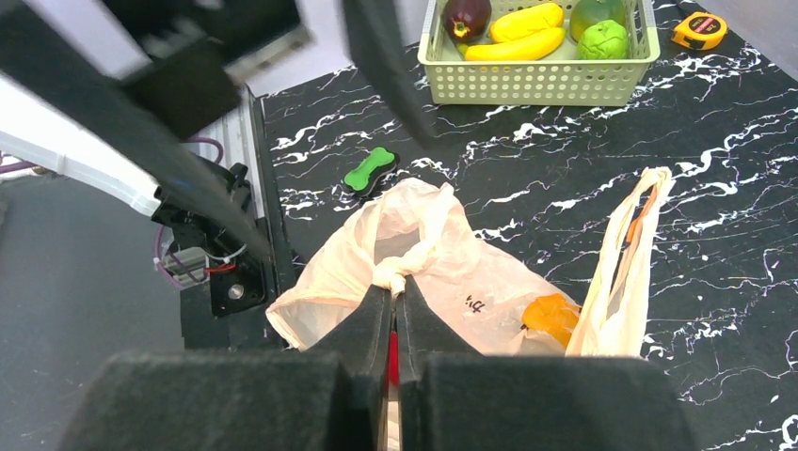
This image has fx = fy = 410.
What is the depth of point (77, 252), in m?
0.587
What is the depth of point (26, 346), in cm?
52.4
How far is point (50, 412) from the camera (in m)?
0.475
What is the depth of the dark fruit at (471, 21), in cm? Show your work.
Actual size ≈ 7.0 cm
Endpoints: (442, 21), (488, 21)
Size in pixels = 488 − 442 = 46 px
Depth = focal length × actual size / size in pixels = 410 × 7.0 / 46 = 62.4 cm
